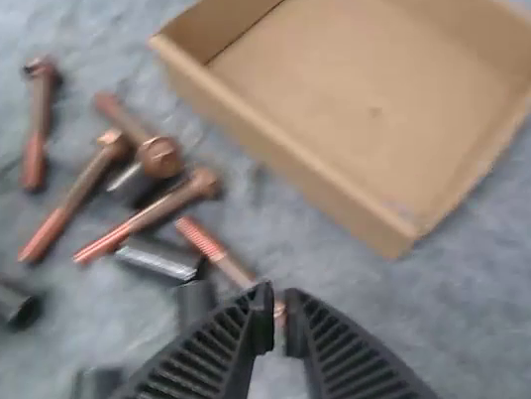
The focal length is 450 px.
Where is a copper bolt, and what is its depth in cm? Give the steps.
Location: (115, 148)
Endpoints: (19, 259), (122, 135)
Size in pixels = √((122 − 19)² + (259 − 135)²) = 161 px
Real size ≈ 7.7 cm
Distance = focal length × real size ÷ size in pixels = 450 × 7.7 ÷ 161 = 21.5 cm
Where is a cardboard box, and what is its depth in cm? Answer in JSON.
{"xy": [380, 86], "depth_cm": 26.4}
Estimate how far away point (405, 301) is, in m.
0.21
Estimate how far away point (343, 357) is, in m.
0.10
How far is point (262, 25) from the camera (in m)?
0.28
